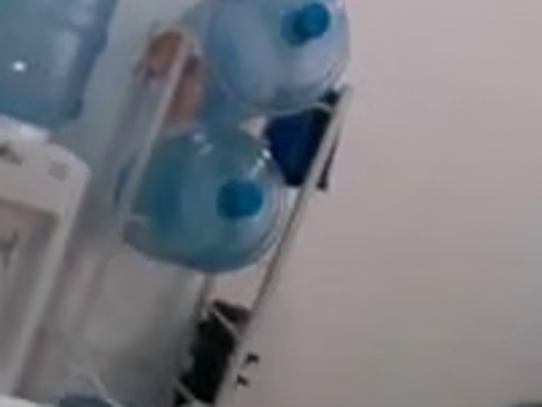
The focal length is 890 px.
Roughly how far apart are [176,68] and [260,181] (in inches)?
9.86

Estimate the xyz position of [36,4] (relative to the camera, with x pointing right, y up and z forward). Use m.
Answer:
(-0.401, 0.338, 1.489)

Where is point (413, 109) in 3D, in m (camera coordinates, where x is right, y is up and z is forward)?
(0.313, 0.212, 2.152)

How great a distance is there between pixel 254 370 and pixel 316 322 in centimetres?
19.0

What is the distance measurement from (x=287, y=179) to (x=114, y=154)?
358mm

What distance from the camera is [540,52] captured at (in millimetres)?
2251

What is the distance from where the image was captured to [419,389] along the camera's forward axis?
2.347m

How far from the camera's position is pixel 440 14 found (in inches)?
83.61

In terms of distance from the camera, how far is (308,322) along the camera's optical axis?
2174 millimetres

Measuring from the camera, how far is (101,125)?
1.833 m

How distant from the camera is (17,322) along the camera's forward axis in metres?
1.543

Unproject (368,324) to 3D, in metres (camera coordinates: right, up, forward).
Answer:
(0.225, -0.300, 2.242)

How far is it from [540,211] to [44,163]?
53.62 inches

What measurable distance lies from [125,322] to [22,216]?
1.819 ft

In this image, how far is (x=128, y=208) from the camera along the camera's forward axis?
1.643 m

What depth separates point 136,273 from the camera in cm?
197.2

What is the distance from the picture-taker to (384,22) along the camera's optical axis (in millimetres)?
2071

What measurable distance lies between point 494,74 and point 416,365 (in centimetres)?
73.1
